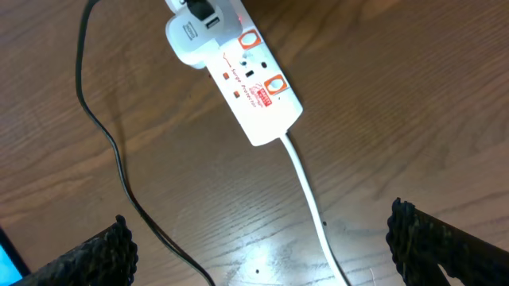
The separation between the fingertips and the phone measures 41.6cm.
